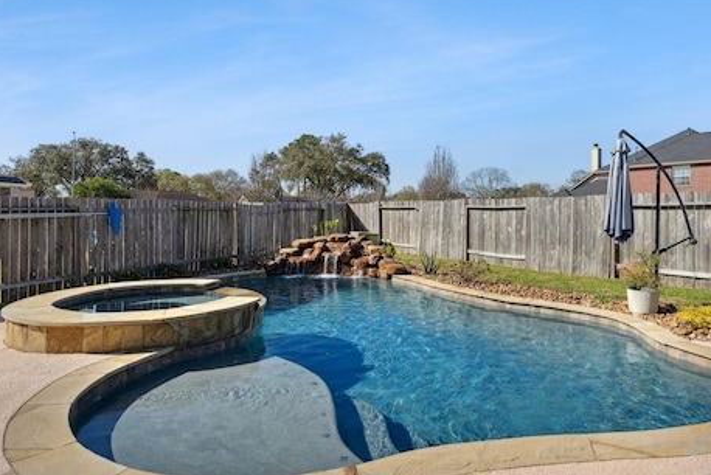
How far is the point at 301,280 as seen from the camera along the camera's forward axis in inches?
457

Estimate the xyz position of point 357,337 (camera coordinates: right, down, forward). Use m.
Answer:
(0.05, 1.33, 6.66)

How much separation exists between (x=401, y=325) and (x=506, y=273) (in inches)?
166

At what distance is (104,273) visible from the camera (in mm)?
9718

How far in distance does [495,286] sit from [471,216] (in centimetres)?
395

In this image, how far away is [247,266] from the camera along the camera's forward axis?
507 inches

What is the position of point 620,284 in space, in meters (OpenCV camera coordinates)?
(4.92, 0.88, 8.85)

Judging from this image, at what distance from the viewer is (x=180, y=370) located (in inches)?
197

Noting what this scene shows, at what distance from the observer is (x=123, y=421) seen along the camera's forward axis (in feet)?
12.5

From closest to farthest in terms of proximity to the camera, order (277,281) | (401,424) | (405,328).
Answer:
1. (401,424)
2. (405,328)
3. (277,281)

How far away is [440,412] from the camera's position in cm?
430

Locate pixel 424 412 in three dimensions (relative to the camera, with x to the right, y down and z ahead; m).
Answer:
(0.61, 1.51, 4.33)

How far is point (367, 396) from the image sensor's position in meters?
4.70

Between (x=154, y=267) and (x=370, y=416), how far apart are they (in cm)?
799

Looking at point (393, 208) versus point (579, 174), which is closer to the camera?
point (393, 208)

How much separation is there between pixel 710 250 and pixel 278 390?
305 inches

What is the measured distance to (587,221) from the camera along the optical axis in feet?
32.8

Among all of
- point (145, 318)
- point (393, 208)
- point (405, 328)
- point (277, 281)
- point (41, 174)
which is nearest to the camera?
point (145, 318)

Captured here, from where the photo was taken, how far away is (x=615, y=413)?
4.06m

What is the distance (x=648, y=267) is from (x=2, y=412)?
7.04 m

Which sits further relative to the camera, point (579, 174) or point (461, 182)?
point (579, 174)

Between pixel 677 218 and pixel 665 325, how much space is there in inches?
146

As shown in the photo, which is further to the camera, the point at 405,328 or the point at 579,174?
the point at 579,174
